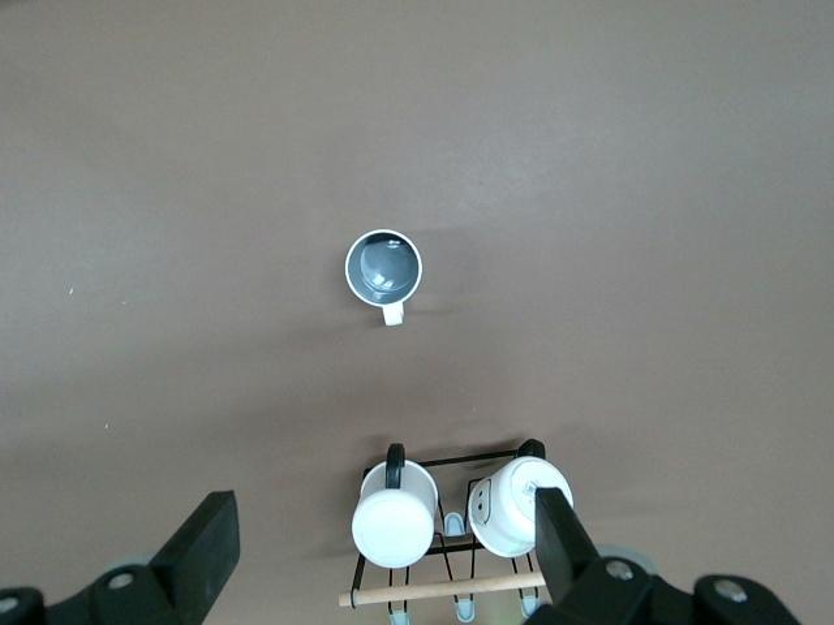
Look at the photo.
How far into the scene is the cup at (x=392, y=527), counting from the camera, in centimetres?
52.2cm
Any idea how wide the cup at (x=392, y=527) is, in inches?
3.1in
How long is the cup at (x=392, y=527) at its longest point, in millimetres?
119mm
